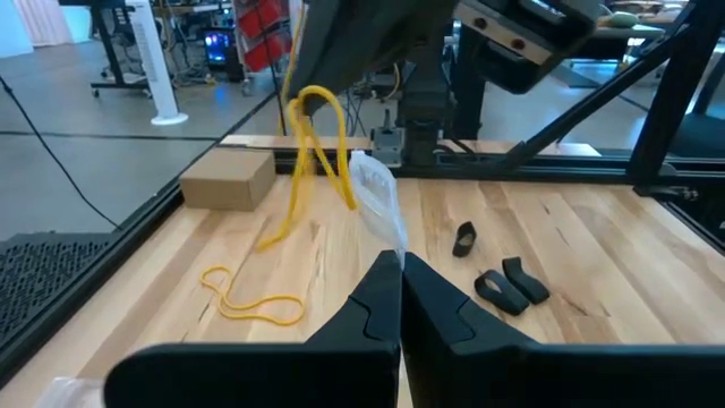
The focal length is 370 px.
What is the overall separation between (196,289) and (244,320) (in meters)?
0.076

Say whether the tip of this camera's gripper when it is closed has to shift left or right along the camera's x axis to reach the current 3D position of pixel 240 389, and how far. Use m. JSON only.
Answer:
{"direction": "left", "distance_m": 0.022}

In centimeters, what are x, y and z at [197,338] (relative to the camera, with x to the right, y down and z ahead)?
(-15.6, 12.2, 33.9)

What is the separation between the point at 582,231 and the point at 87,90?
511.1 centimetres

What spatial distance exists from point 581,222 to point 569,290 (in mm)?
155

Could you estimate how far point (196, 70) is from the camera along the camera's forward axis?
4098mm

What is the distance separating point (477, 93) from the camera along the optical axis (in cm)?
93.6

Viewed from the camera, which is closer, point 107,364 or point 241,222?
point 107,364

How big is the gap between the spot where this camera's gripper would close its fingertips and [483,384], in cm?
6.2

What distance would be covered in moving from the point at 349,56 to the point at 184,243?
0.407 m

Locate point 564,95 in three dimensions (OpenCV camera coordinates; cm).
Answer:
(197.4, -110.7, 361.0)

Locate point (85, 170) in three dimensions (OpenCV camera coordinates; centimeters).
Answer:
(-184.6, -24.3, 239.3)

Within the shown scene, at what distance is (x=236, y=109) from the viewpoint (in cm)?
352.9

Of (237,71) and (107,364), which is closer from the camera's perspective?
(107,364)

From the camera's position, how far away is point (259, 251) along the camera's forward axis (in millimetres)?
452

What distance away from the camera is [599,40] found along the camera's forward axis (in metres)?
0.842

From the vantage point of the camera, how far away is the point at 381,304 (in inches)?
2.82

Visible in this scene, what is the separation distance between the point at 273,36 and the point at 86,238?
339.3 centimetres

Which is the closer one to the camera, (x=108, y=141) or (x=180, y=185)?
(x=180, y=185)

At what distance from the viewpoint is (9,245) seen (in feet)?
2.297

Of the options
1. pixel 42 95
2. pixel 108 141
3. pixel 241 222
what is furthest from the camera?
pixel 42 95

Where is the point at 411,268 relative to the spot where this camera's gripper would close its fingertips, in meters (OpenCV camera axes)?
(0.002, -0.004, -0.017)

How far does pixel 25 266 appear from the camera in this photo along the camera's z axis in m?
0.649

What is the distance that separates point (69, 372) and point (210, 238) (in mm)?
200

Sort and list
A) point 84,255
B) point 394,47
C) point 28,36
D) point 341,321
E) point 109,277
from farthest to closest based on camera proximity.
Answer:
point 28,36 → point 84,255 → point 109,277 → point 394,47 → point 341,321

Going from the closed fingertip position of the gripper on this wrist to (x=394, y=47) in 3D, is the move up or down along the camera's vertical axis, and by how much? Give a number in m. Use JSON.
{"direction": "up", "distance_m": 0.092}

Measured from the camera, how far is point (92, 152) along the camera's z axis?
104.38 inches
